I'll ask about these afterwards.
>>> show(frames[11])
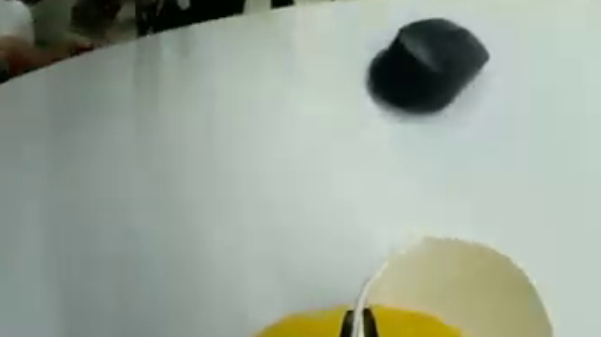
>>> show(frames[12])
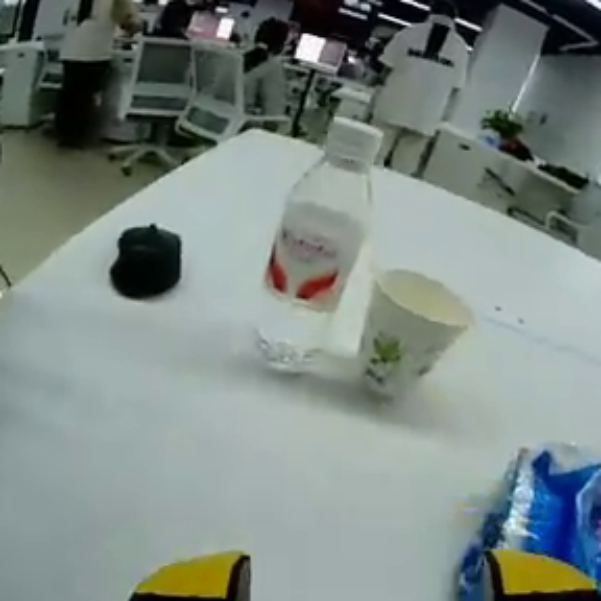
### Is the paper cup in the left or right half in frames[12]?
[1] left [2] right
2

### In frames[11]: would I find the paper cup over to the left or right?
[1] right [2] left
1

